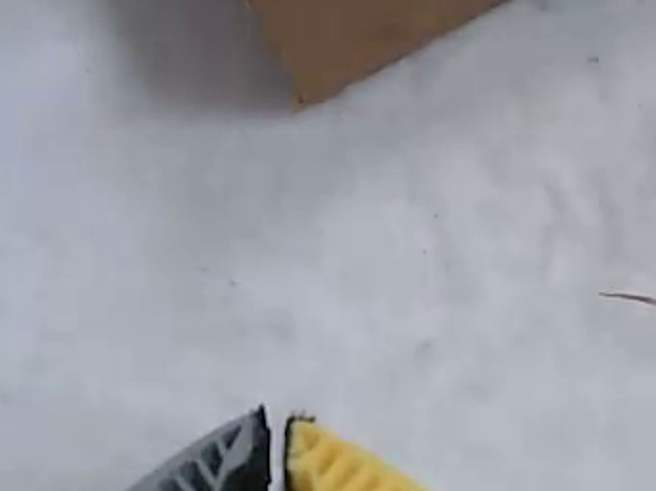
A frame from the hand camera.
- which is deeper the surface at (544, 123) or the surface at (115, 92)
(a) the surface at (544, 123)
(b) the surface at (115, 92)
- b
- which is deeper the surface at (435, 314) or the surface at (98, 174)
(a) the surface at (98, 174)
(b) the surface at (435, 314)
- a
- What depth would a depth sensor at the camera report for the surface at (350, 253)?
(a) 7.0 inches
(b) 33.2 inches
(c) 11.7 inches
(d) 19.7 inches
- a
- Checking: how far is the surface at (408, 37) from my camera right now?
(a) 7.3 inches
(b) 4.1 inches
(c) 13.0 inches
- a
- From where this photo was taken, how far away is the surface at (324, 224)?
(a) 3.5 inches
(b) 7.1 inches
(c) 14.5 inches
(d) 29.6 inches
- b
